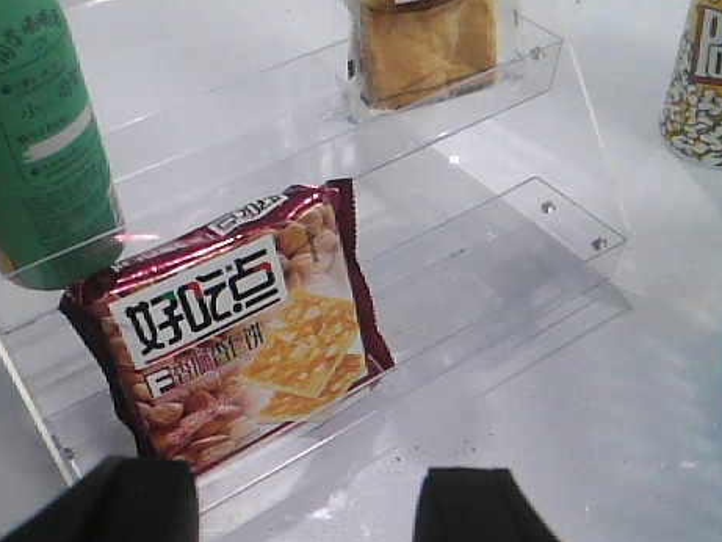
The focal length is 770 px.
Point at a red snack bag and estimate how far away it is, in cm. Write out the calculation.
Pixel: (227, 334)
Endpoints: (111, 390), (361, 275)
Size in pixels = sqrt((361 - 111)^2 + (390 - 275)^2) = 275 px
Real size: about 13.7 cm
Depth = focal length * real size / size in pixels = 770 * 13.7 / 275 = 38.4 cm
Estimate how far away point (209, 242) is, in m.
0.350
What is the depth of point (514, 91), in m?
0.451
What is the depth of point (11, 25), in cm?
27.9
